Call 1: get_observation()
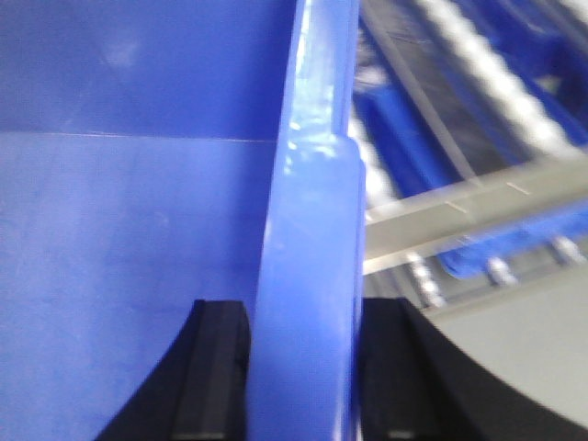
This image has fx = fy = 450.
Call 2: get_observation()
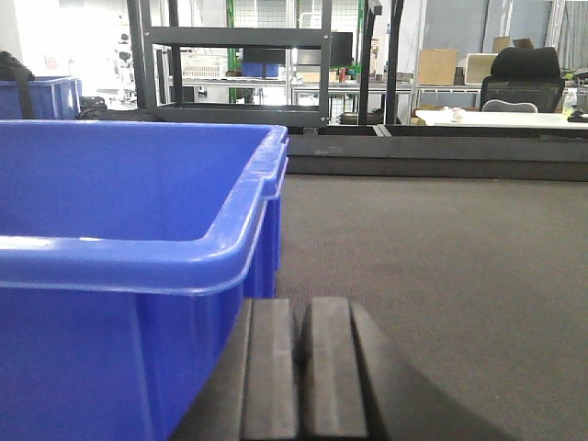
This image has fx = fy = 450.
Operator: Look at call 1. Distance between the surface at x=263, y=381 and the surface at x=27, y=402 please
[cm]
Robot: 24
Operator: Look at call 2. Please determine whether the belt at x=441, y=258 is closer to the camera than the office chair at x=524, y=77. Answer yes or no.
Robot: Yes.
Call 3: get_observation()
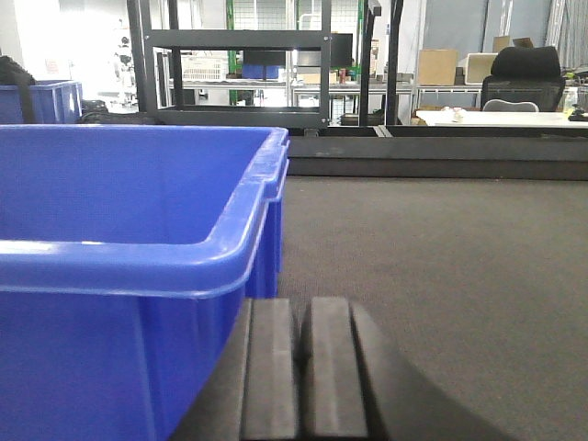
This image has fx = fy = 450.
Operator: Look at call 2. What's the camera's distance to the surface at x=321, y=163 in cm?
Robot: 100
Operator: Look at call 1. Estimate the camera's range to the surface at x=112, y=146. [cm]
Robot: 29
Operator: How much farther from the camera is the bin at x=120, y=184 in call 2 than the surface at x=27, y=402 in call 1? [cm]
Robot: 25
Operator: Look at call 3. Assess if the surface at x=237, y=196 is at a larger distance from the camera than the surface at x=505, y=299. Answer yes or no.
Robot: No.
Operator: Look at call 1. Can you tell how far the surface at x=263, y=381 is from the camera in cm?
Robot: 9
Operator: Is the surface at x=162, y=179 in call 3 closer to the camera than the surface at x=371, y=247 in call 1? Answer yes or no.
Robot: No.
